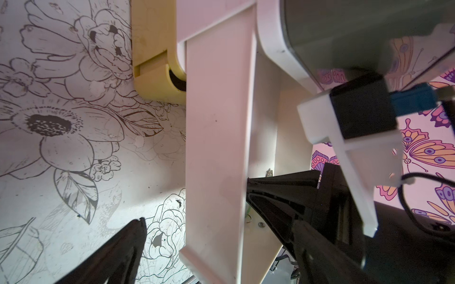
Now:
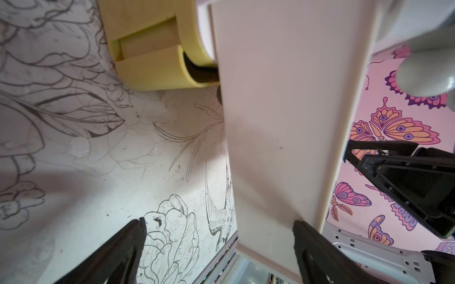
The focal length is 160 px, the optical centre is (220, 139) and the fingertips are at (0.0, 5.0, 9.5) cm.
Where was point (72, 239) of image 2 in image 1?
[130, 197]
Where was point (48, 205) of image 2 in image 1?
[122, 172]
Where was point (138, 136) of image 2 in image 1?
[170, 139]
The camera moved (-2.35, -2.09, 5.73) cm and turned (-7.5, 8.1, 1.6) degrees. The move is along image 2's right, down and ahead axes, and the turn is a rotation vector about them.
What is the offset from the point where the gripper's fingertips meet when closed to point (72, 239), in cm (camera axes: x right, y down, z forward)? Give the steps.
Same point in image 1: (130, 197)
Lens distortion: small
With the camera's turn undone = (130, 197) rotated by (7.5, -8.1, -1.6) degrees = (104, 181)
Shift in y = 181 - 239 = -58 px
Pixels from centre = 181 - 139 = 42 px
Depth = (focal length * move down - pixels from centre * move ahead) / shift = (160 * (-2.09) - 42 * 5.73) / (-58) = (-334.4 - 240.66) / (-58) = -575.06 / (-58) = 9.9 cm
Right of the camera ≈ -9.2 cm
Down from the camera ≈ 5.9 cm
Offset = (right, down, depth) - fingertips = (-9.2, 5.9, 9.9) - (0.0, 5.0, 9.5) = (-9.2, 0.9, 0.4) cm
If I closed now, would that point be between the fingertips? no
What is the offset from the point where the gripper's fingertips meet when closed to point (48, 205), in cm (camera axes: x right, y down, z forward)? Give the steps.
Same point in image 1: (122, 172)
Lens distortion: small
With the camera's turn undone = (122, 172) rotated by (7.5, -8.1, -1.6) degrees = (91, 156)
Shift in y = 156 - 205 = -49 px
Pixels from centre = 156 - 139 = 17 px
Depth = (focal length * move down - pixels from centre * move ahead) / shift = (160 * (-2.09) - 17 * 5.73) / (-49) = (-334.4 - 97.41) / (-49) = -431.81 / (-49) = 8.8 cm
Right of the camera = (x - centre x) * depth / focal length = (48 - 220) * 8.8 / 160 = -9.5 cm
Down from the camera = (y - centre y) * depth / focal length = (205 - 139) * 8.8 / 160 = 3.6 cm
Offset = (right, down, depth) - fingertips = (-9.5, 3.6, 8.8) - (0.0, 5.0, 9.5) = (-9.5, -1.4, -0.7) cm
If I closed now, would that point be between the fingertips? no
